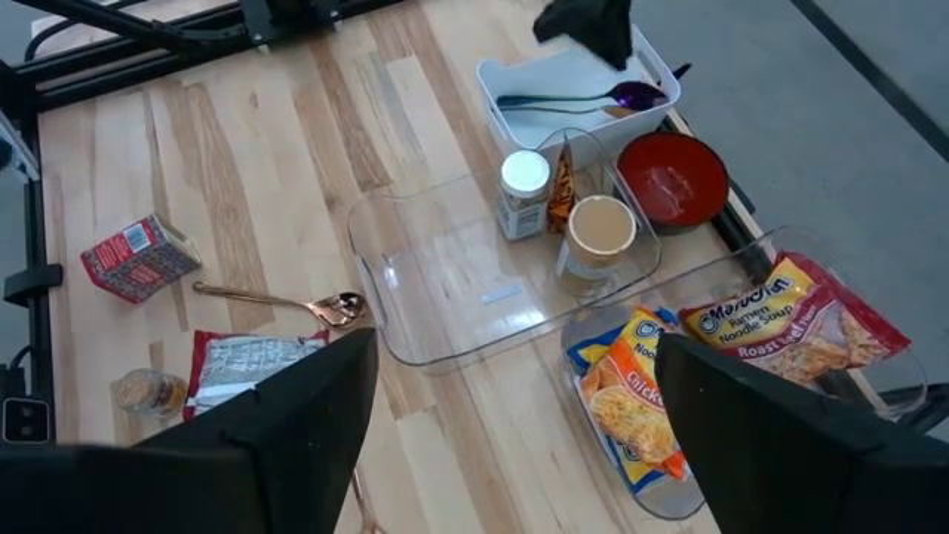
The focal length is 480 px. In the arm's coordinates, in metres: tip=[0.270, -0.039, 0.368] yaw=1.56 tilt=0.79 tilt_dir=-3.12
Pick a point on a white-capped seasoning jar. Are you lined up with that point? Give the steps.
White-capped seasoning jar: pixel (525, 169)
Going straight down, the gripper lands at: (497, 457)
Offset right in the image ≈ 0.027 m
Offset up in the image ≈ 0.244 m
Image right, in the arm's axes = (cos(yaw), sin(yaw)) = (cos(1.56), sin(1.56)) = (0.011, 1.000)
Image up, in the arm's axes = (-sin(yaw), cos(yaw)) = (-1.000, 0.011)
Move = offset right · image right + offset up · image up = 0.027 · (0.011, 1.000) + 0.244 · (-1.000, 0.011) = (-0.244, 0.030) m
Goal = tip + move = (0.270, -0.039) + (-0.244, 0.030) = (0.026, -0.009) m
Length of the move = √((-0.244)² + 0.030²) = 0.246 m
Lined up (within 0.02 m)? 0.246 ≥ 0.02, so no
